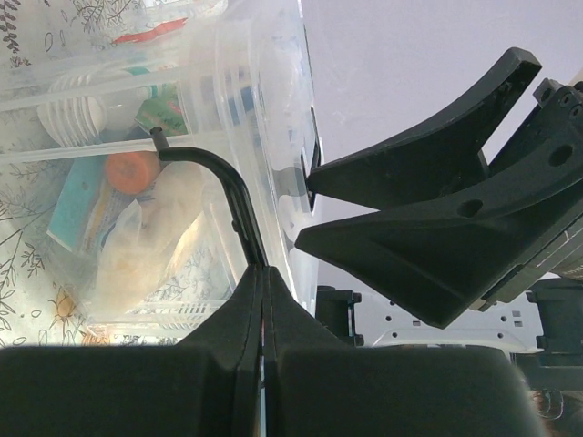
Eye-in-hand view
**Tell me the distance from the viewpoint to the spot at pixel (76, 355). Give it in m.**
0.032 m

**Which has the lower depth value, the spot at pixel (528, 319) or the spot at pixel (64, 38)?**
the spot at pixel (64, 38)

**Along the viewing direction, how far away is the spot at pixel (535, 188) in m?**
0.134 m

**How far is the spot at pixel (440, 325) from where the picture was taken in m?**
0.186 m

